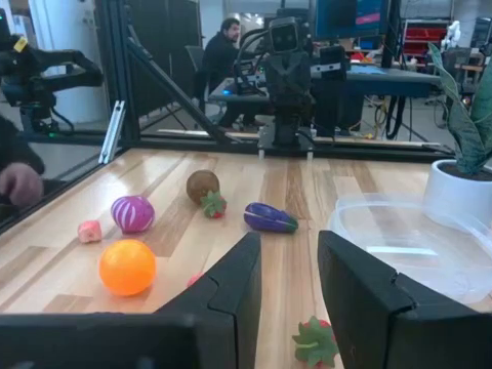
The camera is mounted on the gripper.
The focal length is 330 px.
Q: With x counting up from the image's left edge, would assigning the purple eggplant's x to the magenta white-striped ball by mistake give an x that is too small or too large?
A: too large
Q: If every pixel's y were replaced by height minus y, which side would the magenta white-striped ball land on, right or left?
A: left
